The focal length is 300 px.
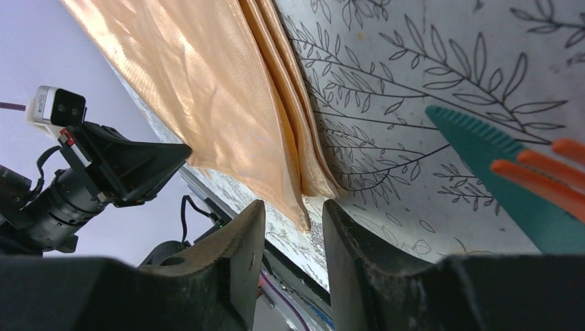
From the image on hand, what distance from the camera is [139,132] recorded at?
652mm

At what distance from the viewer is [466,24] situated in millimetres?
57

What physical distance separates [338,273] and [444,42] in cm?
6.6

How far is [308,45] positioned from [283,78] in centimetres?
1.9

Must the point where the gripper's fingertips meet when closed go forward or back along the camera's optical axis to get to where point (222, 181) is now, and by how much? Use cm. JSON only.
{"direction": "forward", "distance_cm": 20.2}

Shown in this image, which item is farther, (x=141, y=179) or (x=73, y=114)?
(x=73, y=114)

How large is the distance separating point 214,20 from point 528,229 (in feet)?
0.429

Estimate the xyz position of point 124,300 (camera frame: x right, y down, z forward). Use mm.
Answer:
(-19, 15, 33)

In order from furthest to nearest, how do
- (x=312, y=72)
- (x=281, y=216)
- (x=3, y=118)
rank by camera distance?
(x=3, y=118)
(x=281, y=216)
(x=312, y=72)

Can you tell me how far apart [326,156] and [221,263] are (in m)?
0.071

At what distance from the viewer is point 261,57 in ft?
0.365

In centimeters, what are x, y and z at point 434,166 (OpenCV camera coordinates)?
(4.0, -0.1, 8.5)

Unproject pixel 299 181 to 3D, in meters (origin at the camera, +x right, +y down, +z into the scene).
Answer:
(0.002, 0.006, 0.149)

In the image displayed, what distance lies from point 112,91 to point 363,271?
686mm

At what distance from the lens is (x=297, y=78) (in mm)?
107

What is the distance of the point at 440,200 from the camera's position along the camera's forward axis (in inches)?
3.60

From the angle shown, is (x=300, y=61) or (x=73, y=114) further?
(x=73, y=114)

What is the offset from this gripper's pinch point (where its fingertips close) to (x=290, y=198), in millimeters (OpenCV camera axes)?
(-2, -2, 13)

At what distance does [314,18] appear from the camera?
0.087 m

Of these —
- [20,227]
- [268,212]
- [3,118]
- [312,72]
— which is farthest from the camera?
[3,118]

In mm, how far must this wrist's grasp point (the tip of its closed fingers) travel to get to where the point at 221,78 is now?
76

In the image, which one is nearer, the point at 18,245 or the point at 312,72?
the point at 312,72

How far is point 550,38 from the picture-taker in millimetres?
49

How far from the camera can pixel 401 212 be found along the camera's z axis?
0.110 metres

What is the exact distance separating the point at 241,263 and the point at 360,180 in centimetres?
6.0

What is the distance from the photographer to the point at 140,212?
0.706m

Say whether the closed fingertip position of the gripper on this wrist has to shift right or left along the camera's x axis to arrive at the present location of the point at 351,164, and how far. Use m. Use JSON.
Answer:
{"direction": "right", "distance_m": 0.023}
